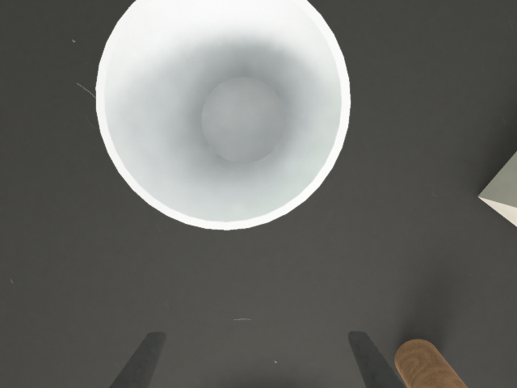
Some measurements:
[request] Do I correct left or right to get aligned with the cup?
[reply] Left
[request] Do I correct left or right to get aligned with the surface at (354, 201)?
[reply] Right
[request] Do I correct left or right to get aligned with the cylinder?
[reply] Right
[request] Do I correct left or right to get aligned with the surface at (459, 293)?
[reply] Right
[request] Do I correct left or right to get aligned with the surface at (208, 264)?
[reply] Left
